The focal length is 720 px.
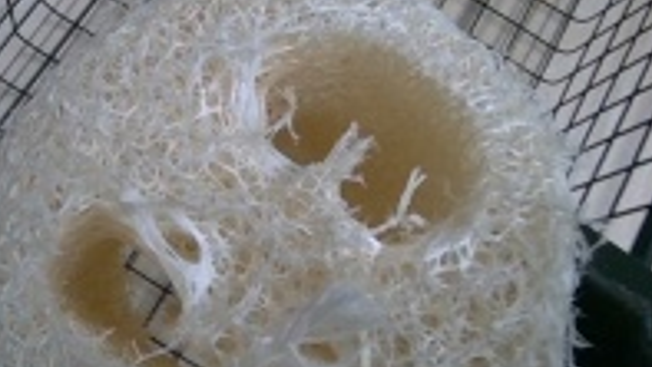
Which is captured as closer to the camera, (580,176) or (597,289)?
(597,289)

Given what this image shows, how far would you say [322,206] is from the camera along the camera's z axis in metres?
0.069

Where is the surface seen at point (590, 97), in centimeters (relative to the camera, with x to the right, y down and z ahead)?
(8.2, -2.7, 25.0)

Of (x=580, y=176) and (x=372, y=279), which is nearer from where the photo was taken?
(x=372, y=279)

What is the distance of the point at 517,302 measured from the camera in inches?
2.81

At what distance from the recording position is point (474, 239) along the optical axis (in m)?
0.071

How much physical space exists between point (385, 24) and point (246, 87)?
0.055 feet

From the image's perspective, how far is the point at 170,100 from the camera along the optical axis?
0.227ft

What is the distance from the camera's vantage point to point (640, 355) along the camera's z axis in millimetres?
76

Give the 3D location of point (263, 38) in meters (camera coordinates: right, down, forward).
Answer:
(-0.007, -0.015, 0.074)

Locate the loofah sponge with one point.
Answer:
(273, 276)

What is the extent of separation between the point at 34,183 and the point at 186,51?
20 millimetres

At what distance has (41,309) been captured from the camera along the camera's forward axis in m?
0.064

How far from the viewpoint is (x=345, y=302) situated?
6.5cm

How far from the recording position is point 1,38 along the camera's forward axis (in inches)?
7.71
